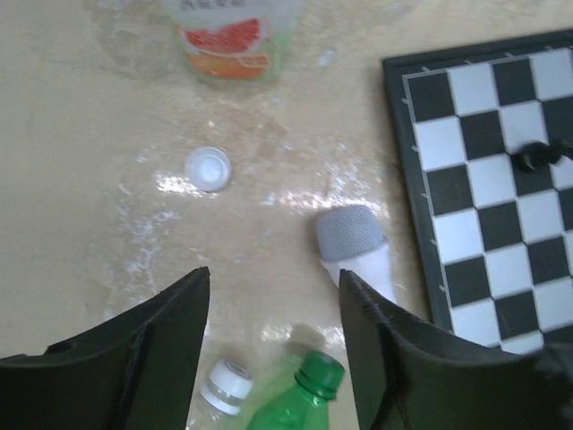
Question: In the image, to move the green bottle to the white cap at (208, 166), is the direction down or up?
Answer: up

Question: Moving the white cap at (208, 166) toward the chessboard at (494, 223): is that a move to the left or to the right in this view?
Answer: right

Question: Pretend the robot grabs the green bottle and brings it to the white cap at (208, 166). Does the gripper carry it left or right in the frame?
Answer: left

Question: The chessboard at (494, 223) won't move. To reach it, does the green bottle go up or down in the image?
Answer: up

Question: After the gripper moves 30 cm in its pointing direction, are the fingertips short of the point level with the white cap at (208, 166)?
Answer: no

